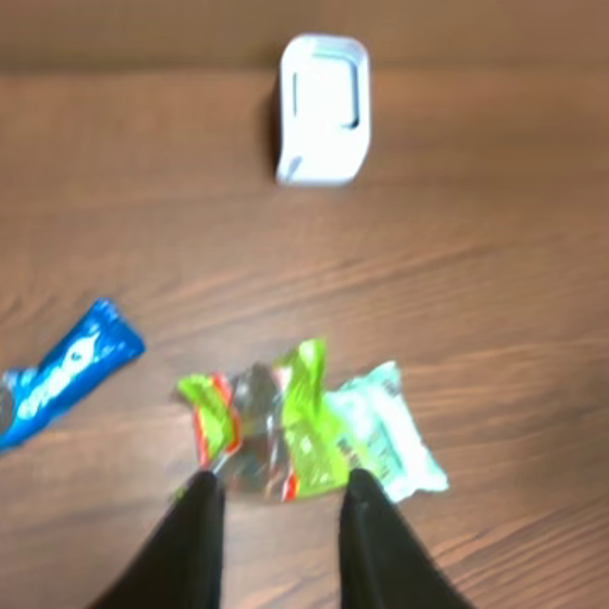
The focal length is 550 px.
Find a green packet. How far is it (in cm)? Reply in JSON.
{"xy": [285, 437], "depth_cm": 44.8}
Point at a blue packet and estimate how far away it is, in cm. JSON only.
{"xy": [32, 395], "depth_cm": 44.2}
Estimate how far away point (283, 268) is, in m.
0.560
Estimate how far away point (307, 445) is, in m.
0.469
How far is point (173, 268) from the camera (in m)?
0.536
